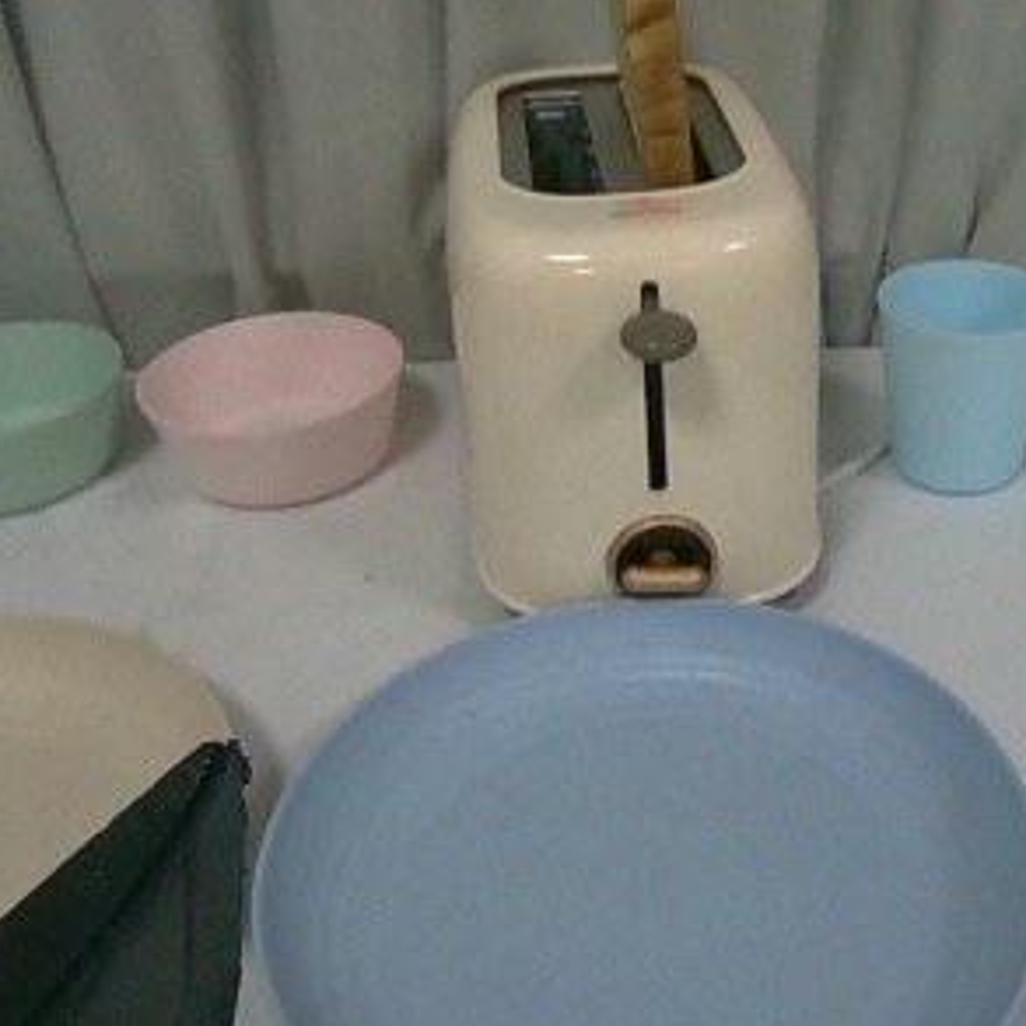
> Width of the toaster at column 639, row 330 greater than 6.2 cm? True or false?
True
